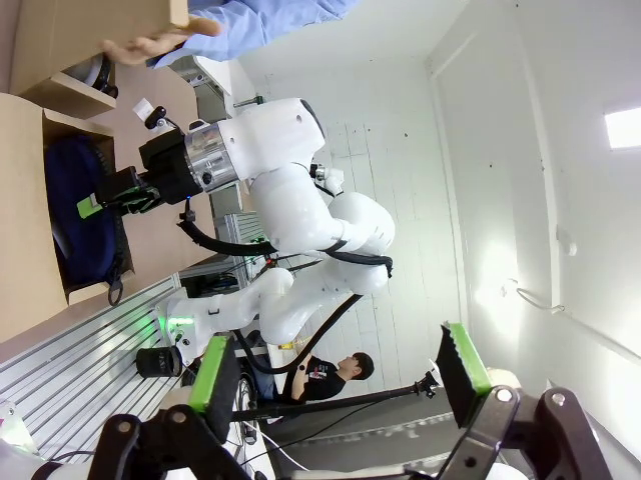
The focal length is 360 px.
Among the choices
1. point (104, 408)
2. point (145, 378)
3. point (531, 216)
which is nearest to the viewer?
point (104, 408)

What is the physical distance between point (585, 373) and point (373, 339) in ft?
7.50

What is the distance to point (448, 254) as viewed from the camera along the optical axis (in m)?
3.69

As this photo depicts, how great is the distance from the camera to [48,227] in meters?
0.33

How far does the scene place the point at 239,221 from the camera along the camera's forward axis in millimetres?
2167

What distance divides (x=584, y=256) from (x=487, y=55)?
171.1 cm

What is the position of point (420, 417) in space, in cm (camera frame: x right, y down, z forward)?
(93.7, 162.0, 307.0)

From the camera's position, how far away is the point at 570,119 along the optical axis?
169.8 centimetres

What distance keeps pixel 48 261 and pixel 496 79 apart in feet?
9.64

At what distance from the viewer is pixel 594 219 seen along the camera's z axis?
1657 mm

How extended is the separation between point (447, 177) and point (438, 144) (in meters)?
0.36

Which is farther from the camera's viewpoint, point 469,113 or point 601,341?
point 469,113

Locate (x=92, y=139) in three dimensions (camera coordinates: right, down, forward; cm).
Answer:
(-34.2, -15.9, 45.3)

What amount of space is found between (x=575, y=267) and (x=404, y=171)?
2.08m

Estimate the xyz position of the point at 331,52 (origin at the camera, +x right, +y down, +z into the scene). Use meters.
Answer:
(0.101, -1.871, 3.176)

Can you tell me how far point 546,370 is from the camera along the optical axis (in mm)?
2254

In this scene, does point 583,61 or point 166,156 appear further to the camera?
point 583,61

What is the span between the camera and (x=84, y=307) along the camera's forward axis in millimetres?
504

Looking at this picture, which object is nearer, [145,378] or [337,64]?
[145,378]

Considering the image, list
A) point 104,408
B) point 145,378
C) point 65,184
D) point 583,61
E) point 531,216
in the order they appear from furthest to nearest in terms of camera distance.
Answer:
point 531,216 > point 583,61 > point 145,378 > point 104,408 > point 65,184

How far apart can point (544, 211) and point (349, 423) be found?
8.580ft

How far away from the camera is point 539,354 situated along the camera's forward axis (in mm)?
2354

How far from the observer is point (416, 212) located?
3.65 meters
